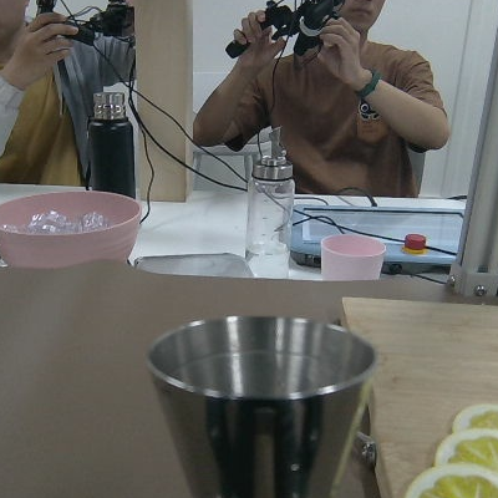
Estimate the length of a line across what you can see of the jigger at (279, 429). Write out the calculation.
Physical size ≈ 5.4 cm
Edges: (169, 429), (355, 429)
Size in pixels = 355 − 169 = 186 px
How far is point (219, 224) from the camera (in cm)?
101.6
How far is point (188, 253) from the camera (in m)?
0.881
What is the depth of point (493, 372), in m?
0.363
